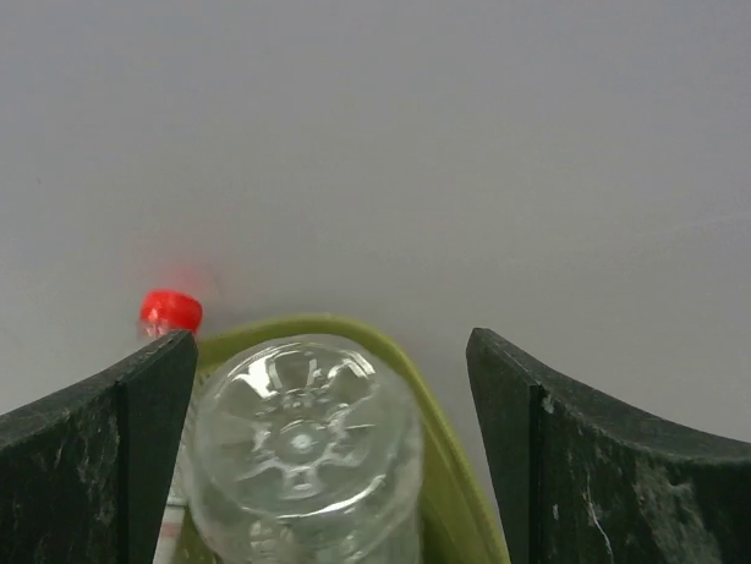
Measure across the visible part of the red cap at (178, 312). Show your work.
Real span ≈ 3.2 cm
Opposite edges: (140, 312), (202, 312)
Span in pixels = 202 - 140 = 62 px
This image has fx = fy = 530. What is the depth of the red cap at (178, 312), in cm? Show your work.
Depth = focal length * real span / span in pixels = 530 * 3.2 / 62 = 27.4 cm
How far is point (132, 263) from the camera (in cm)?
29.7
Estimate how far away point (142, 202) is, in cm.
27.7
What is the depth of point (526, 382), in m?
0.101
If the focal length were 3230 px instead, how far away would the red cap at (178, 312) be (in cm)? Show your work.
Depth = focal length * real span / span in pixels = 3230 * 3.2 / 62 = 166.7 cm
